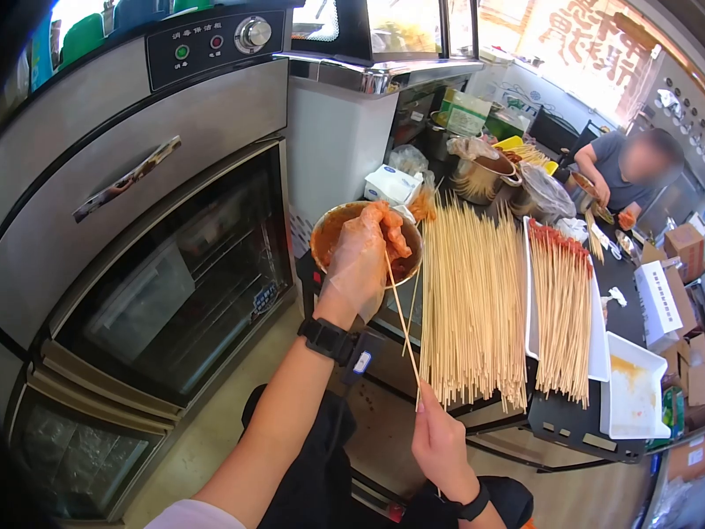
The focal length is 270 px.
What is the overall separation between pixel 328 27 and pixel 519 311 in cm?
62.7

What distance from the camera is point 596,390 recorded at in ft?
1.14

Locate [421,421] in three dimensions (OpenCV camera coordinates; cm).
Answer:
(7.2, 17.4, 25.6)

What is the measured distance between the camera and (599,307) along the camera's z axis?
0.42 metres

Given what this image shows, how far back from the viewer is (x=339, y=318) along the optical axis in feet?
0.96

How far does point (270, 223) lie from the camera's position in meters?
0.62

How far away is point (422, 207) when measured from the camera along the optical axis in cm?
57.6

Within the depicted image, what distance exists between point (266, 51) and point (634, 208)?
136.6 centimetres

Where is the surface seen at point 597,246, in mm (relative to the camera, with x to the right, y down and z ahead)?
(821, -62, 634)

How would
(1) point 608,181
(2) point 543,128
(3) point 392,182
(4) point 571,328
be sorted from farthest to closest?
(2) point 543,128, (1) point 608,181, (3) point 392,182, (4) point 571,328

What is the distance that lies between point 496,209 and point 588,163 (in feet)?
2.10

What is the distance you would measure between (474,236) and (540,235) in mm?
177

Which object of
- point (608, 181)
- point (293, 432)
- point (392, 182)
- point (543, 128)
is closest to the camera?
point (293, 432)

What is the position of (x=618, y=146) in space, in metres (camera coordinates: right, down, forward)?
(1.113, -0.516, 0.643)

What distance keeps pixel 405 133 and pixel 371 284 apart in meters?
0.64

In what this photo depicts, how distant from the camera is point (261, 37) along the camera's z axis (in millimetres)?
247

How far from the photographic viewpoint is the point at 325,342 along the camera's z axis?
281mm

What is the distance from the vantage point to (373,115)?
44.8 cm

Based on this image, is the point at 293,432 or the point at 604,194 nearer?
the point at 293,432

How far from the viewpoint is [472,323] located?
429mm

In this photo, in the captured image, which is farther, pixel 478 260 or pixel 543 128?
pixel 543 128

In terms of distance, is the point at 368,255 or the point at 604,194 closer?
the point at 368,255

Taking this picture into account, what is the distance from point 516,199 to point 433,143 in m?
0.31
